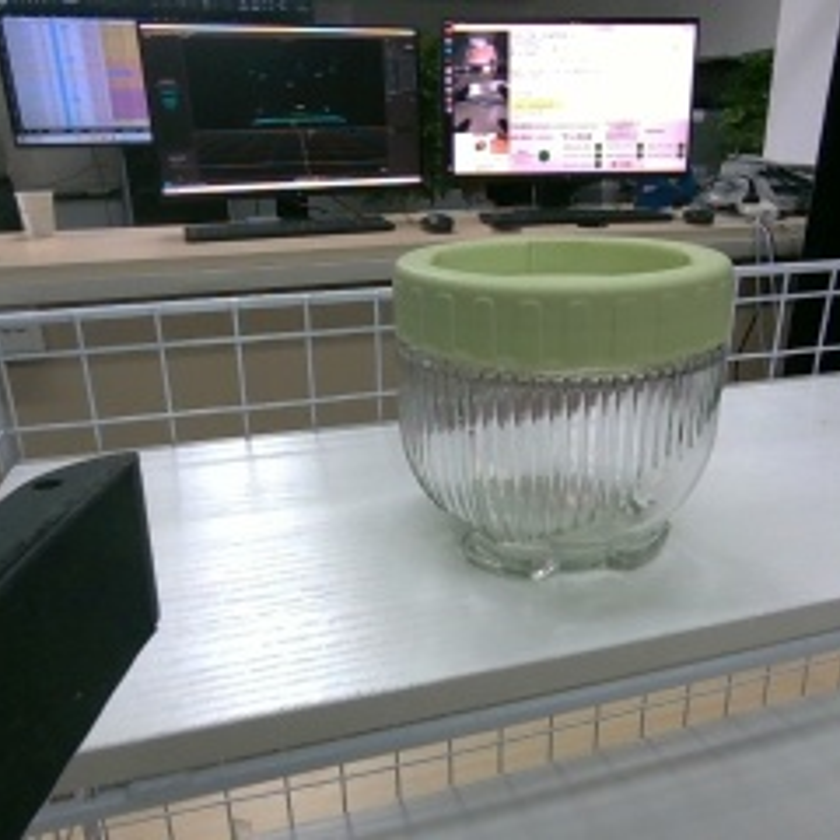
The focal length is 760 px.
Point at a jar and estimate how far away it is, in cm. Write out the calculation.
Position in the image: (561, 411)
Opposite edges: (400, 406), (719, 406)
Span in the image = 719 − 400 = 319 px
Real span ≈ 7.2 cm
Distance from the camera = focal length × real span ÷ span in the image = 760 × 7.2 ÷ 319 = 17.2 cm
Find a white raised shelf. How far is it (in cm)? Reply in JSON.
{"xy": [239, 579], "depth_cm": 18.6}
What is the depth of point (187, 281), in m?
1.322
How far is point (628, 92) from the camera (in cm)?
173.8
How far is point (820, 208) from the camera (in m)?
1.327
